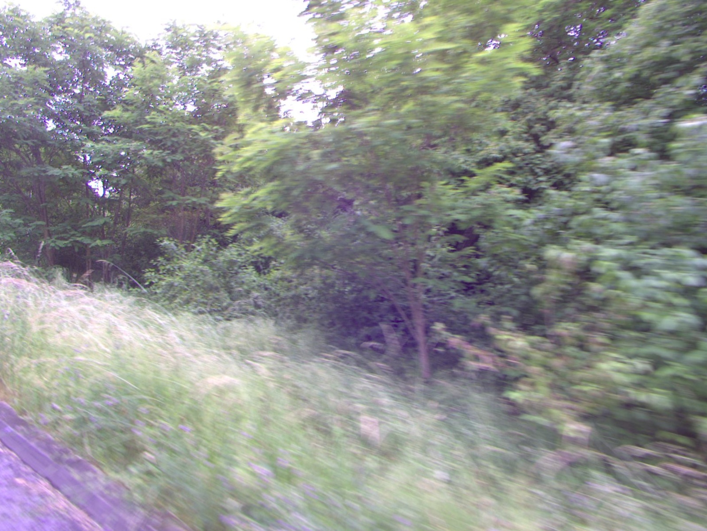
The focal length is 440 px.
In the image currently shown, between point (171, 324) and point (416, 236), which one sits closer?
point (416, 236)

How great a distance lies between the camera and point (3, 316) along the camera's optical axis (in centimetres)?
449

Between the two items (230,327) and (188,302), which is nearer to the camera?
(230,327)

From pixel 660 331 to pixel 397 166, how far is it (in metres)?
2.14

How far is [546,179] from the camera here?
4.19 meters

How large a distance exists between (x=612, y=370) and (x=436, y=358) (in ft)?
11.5

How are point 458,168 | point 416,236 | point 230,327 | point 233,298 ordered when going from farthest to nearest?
point 233,298
point 230,327
point 416,236
point 458,168

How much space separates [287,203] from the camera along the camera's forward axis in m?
3.75

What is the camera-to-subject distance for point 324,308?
24.5 ft

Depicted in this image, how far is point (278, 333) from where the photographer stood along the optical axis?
6148mm

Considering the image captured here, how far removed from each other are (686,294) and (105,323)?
234 inches

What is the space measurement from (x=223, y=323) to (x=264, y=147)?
3.22m

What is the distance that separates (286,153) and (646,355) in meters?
2.86

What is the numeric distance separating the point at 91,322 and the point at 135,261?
6.42 meters

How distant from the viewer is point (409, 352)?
19.8ft

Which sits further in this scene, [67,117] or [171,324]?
[67,117]

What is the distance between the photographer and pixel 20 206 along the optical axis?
979 centimetres

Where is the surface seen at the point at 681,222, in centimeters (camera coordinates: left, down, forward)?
(-235, -29, 316)

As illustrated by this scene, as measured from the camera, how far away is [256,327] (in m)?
5.53

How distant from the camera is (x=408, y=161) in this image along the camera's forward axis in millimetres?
3423

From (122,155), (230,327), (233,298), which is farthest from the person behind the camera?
(122,155)

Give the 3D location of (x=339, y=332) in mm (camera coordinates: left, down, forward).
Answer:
(221, 978, 6595)

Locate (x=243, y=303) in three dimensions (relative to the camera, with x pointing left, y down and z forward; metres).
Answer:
(1.70, 0.57, 6.69)
